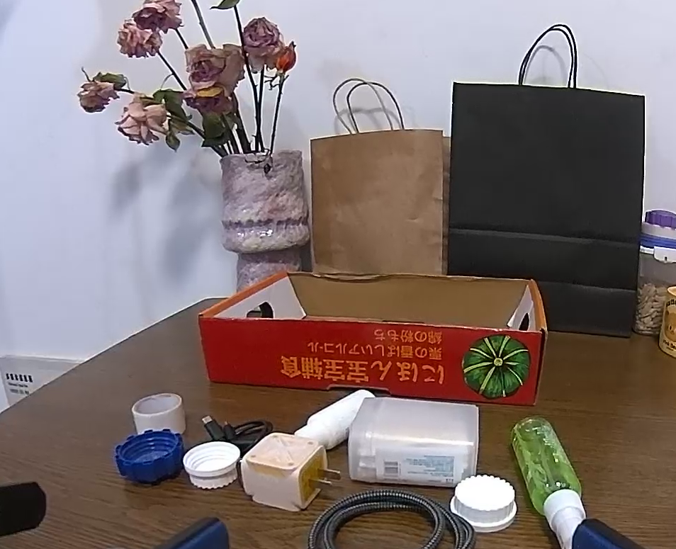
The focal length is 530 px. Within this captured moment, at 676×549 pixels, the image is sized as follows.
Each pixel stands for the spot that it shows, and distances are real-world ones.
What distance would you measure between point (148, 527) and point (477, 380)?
0.961 ft

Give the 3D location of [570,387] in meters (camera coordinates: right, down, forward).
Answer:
(0.227, 0.104, 0.470)

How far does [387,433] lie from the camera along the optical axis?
32.1 centimetres

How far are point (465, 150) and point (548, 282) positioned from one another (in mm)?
202

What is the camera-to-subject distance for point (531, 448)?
0.311 m

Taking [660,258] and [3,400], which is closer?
[660,258]

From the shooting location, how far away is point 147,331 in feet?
2.417

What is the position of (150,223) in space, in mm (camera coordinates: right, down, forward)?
(-359, -111, 972)

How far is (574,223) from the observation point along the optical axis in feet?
2.043

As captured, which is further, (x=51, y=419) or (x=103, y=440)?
(x=51, y=419)

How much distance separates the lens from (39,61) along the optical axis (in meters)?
1.000

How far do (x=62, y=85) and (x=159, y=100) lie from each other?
0.420 m

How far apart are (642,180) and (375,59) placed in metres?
0.430

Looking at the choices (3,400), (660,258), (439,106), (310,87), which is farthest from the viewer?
(3,400)

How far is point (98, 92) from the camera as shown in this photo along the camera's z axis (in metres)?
0.755

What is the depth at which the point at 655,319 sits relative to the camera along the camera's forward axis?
2.004 ft

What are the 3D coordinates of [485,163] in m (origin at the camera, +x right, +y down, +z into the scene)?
(0.184, -0.148, 0.653)

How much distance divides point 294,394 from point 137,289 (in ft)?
2.124

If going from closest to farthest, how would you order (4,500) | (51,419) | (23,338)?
(4,500), (51,419), (23,338)

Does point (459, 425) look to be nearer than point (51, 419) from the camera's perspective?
Yes

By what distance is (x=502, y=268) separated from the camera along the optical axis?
2.180 ft

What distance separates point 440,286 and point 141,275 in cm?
62.2

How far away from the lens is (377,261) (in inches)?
29.91
